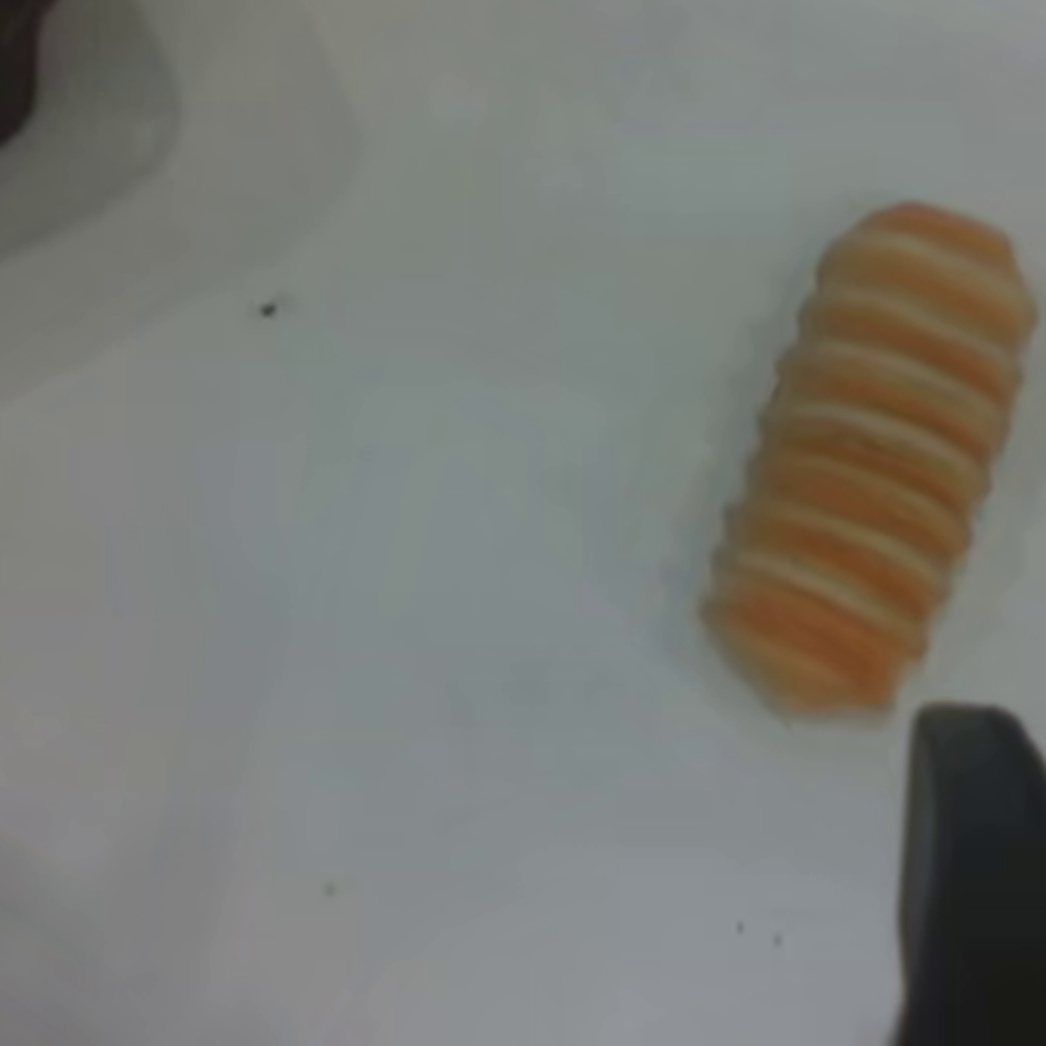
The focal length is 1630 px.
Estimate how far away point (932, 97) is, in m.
0.512
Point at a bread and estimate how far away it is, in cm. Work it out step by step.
Position in the image: (875, 462)
Opposite edges: (792, 709), (952, 213)
Apparent size = sqrt((952 - 792)^2 + (709 - 213)^2) = 521 px
Real size: about 14.6 cm
Distance = focal length * real size / apparent size = 1630 * 14.6 / 521 = 45.7 cm
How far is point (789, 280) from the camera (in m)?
0.490
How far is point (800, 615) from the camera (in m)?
0.406
